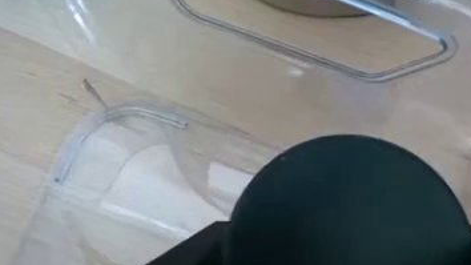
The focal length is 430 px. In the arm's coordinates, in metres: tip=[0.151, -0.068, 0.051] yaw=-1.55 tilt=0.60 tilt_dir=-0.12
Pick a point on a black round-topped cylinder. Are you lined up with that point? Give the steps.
Black round-topped cylinder: at (349, 243)
Spot straight below the gripper: (335, 240)
Gap right in the image ≈ -0.004 m
Gap up in the image ≈ -0.002 m
Image right, in the arm's axes = (cos(yaw), sin(yaw)) = (cos(-1.55), sin(-1.55)) = (0.021, -1.000)
Image up, in the arm's axes = (-sin(yaw), cos(yaw)) = (1.000, 0.021)
Move = gap right × image right + gap up × image up = -0.004 × (0.021, -1.000) + (-0.002) × (1.000, 0.021) = (-0.002, 0.004) m
Target = tip + move = (0.151, -0.068) + (-0.002, 0.004) = (0.149, -0.064) m
Length of the move = √((-0.002)² + 0.004²) = 0.004 m
Lined up (within 0.02 m)? 0.004 < 0.02, so yes
